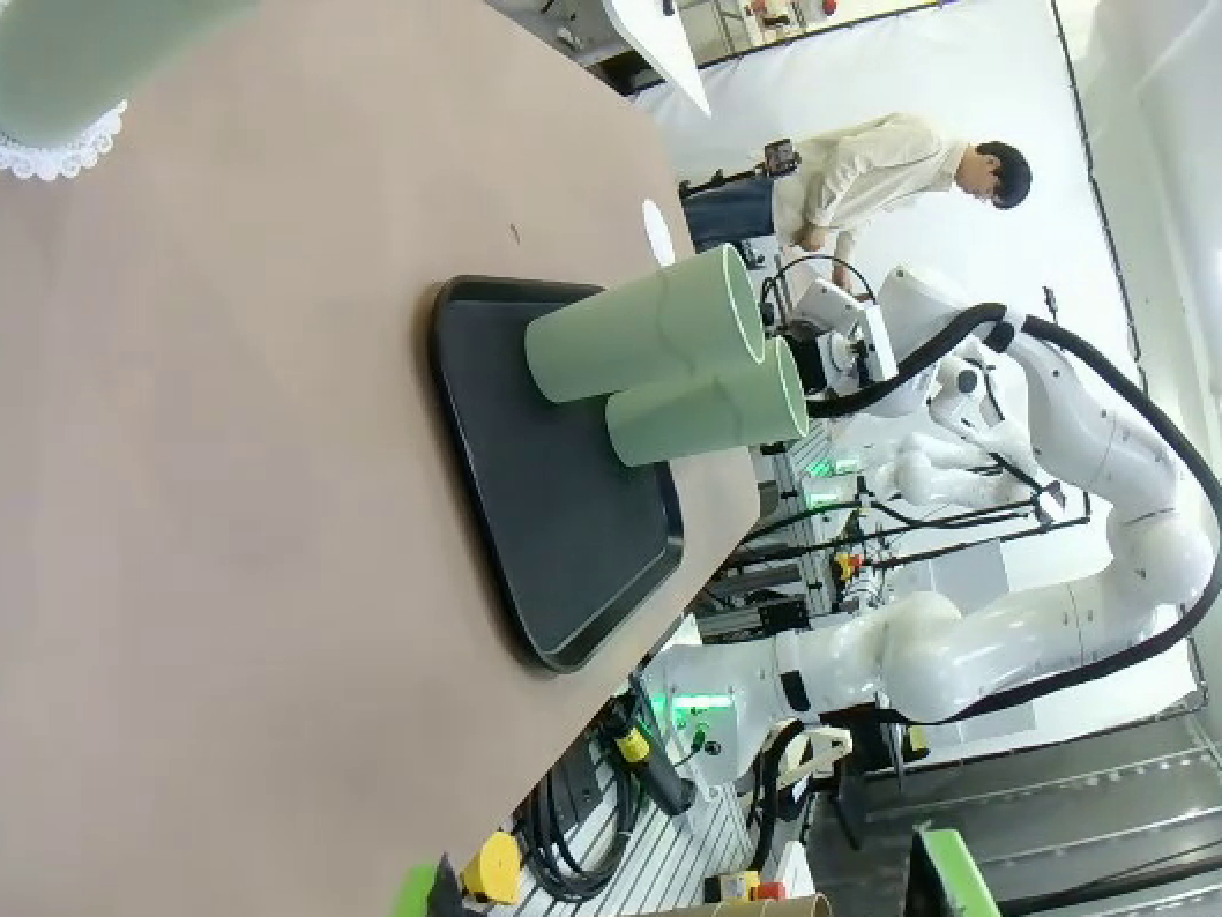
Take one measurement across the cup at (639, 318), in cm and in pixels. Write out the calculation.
Physical span ~ 7.0 cm
Endpoints: (632, 282), (653, 382)
Span in the image = sqrt((653 - 632)**2 + (382 - 282)**2) = 102 px
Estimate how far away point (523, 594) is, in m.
0.516
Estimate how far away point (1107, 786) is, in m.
3.806
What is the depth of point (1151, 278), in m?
3.461
